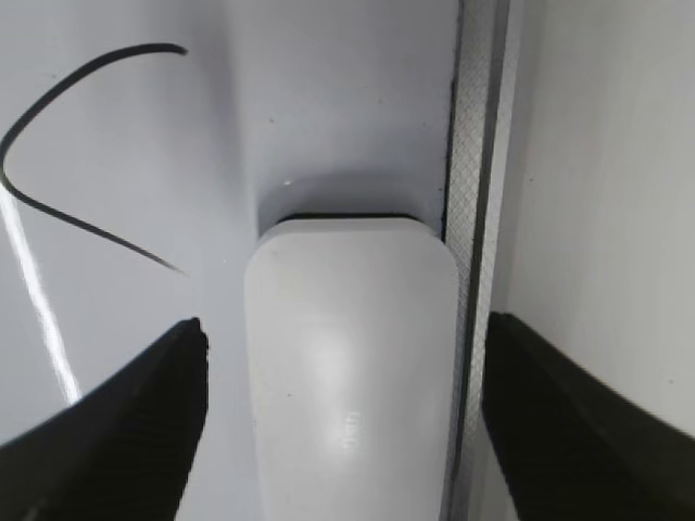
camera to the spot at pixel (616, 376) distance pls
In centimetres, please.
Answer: 22 cm
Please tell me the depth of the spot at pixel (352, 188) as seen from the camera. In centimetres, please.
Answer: 18 cm
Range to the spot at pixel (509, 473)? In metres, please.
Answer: 0.11 m
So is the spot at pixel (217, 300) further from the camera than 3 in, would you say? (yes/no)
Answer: yes
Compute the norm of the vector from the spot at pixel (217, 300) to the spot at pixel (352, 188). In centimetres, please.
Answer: 6 cm
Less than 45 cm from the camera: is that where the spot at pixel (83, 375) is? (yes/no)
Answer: yes
